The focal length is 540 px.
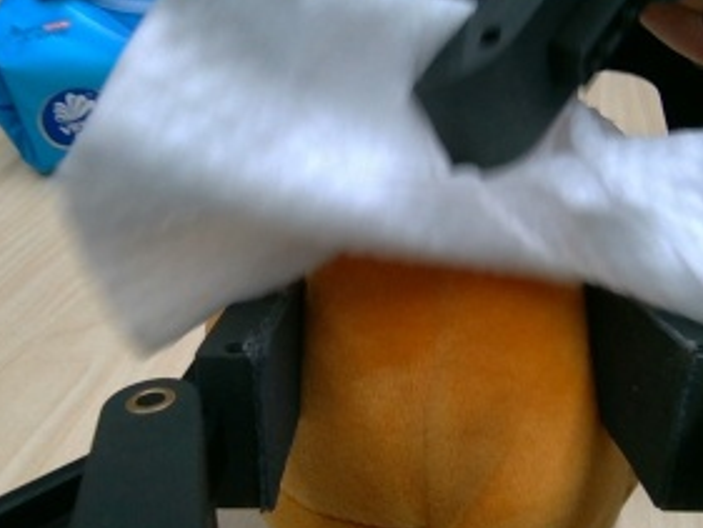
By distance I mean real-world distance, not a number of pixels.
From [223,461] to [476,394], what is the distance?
1.45 inches

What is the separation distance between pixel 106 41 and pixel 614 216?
26.2cm

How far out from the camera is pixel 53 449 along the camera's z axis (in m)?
0.181

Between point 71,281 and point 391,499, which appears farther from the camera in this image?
point 71,281

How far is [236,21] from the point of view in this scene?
2.63 inches

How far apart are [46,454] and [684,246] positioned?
0.624ft

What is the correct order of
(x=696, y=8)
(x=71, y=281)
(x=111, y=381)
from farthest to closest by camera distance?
(x=71, y=281), (x=111, y=381), (x=696, y=8)

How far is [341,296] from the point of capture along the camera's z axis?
0.088 meters

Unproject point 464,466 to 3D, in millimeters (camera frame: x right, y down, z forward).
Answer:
(17, 30, 80)

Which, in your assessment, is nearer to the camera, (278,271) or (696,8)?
(278,271)

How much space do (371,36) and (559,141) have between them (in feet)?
0.110

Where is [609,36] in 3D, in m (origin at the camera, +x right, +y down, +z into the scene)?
(0.037, -0.033, 0.075)

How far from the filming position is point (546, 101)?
0.078 meters

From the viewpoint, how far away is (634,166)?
7.9 cm

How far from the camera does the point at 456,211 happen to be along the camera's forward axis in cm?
7.6

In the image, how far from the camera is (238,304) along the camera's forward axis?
0.081m

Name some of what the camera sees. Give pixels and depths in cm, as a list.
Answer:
- white wipe (278,123): 7.1 cm
- orange plush ball (434,414): 8.1 cm

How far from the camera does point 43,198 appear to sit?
28.0 centimetres
